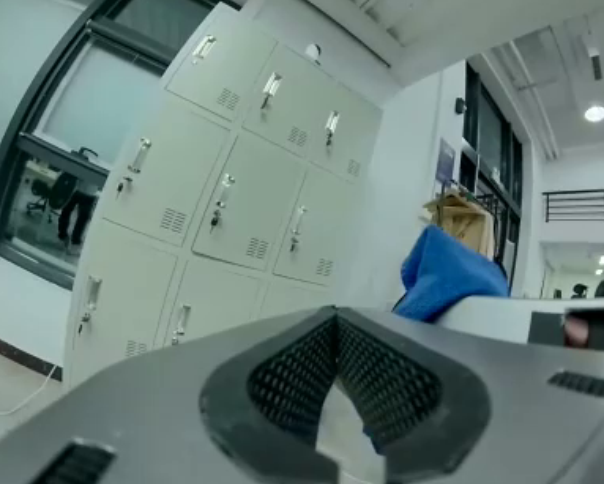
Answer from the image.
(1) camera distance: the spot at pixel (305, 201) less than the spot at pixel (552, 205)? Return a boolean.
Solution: true
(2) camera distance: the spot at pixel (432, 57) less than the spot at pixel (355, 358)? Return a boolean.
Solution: false
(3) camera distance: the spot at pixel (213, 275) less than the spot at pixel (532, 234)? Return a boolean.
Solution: true
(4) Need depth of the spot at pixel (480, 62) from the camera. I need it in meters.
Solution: 2.91m, roughly.
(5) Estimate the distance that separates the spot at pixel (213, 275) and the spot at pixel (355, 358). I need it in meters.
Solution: They're about 0.77m apart.
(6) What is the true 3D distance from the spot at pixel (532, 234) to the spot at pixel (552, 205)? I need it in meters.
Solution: About 1.98m.
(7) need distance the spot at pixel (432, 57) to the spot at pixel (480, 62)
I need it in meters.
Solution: They're about 3.47m apart.
